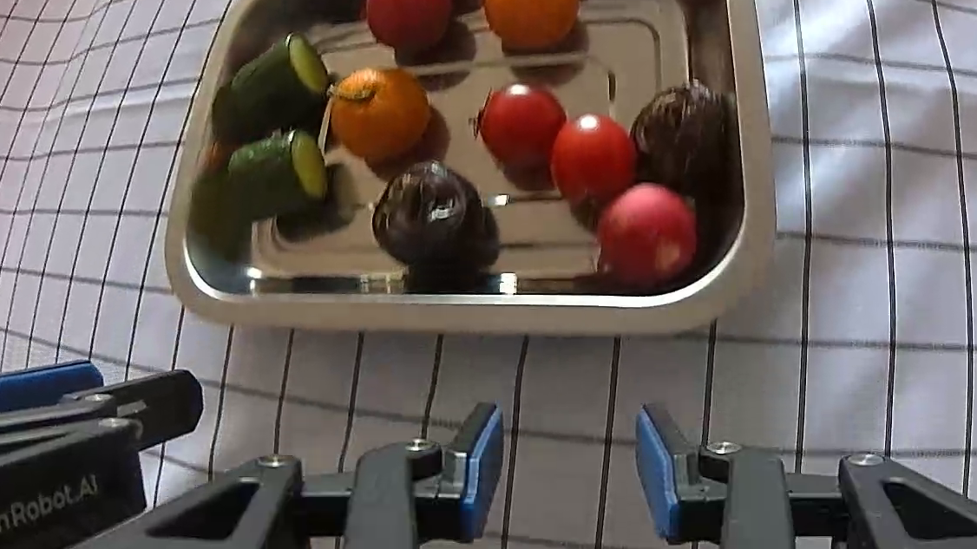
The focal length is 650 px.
[request] Sweeping upward from the bottom border of the picture, would the small round red tomato at (521,120) be reached before the dull red round fruit at (645,234)?
[a] no
[b] yes
[reply] a
[request] Suppose another picture is butted against this photo's left edge. Is the dull red round fruit at (645,234) nearer that shared border than the opposite edge?
[a] no
[b] yes
[reply] a
